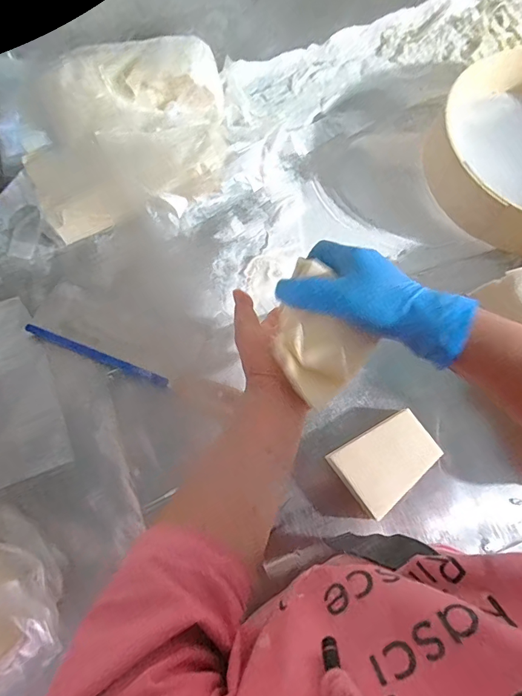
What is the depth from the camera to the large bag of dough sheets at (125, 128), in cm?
55.7
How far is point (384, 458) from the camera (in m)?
0.467
